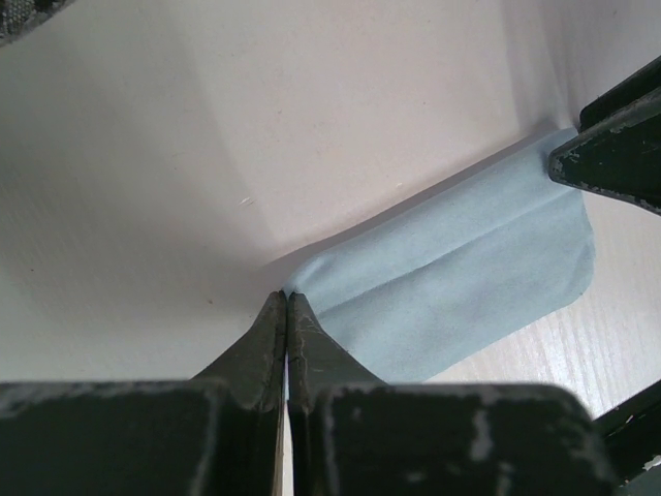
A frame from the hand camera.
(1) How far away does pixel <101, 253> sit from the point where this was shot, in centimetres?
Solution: 13.2 centimetres
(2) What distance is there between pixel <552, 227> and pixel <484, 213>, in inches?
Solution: 1.3 inches
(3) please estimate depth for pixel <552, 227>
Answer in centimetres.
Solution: 18.1 centimetres
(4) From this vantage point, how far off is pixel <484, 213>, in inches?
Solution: 6.6 inches
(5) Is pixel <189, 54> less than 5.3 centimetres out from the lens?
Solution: nope
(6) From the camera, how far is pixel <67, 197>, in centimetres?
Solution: 12.6 centimetres
